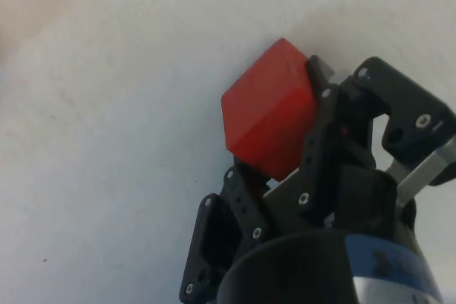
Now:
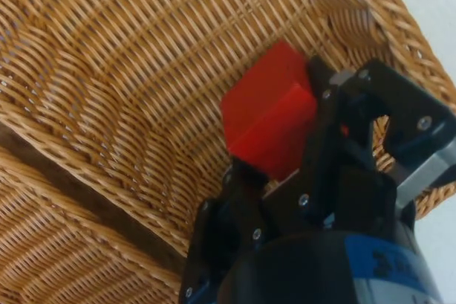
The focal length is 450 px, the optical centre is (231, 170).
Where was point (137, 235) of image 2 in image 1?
out of view
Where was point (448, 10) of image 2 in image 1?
out of view
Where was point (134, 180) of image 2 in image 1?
out of view
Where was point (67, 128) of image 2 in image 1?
out of view
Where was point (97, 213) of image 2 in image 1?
out of view
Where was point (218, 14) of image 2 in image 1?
out of view
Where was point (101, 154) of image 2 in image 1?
out of view
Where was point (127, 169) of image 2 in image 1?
out of view
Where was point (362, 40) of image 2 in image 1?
out of view
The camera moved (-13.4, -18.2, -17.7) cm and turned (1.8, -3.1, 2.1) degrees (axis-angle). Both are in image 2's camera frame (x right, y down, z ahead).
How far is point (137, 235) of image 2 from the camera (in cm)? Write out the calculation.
Same point in image 1: out of view, so can't triangulate
Depth by eye ≈ 32.3 cm
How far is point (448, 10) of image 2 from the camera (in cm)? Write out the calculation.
Same point in image 1: out of view, so can't triangulate
Depth by eye ≈ 27.1 cm
